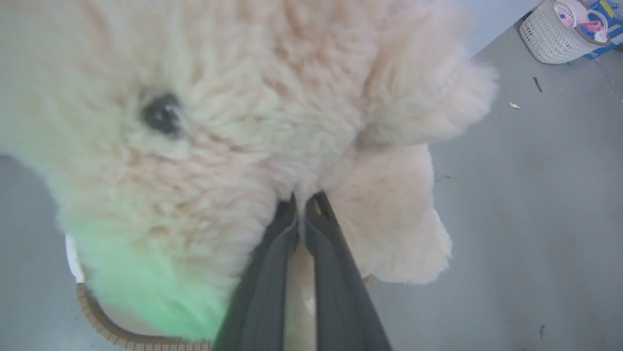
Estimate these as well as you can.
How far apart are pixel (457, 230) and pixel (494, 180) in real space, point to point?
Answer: 20.8 cm
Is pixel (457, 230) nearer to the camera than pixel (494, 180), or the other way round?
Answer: pixel (457, 230)
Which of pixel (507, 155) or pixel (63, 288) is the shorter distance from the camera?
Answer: pixel (63, 288)
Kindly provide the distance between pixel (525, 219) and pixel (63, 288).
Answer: 95.7 cm
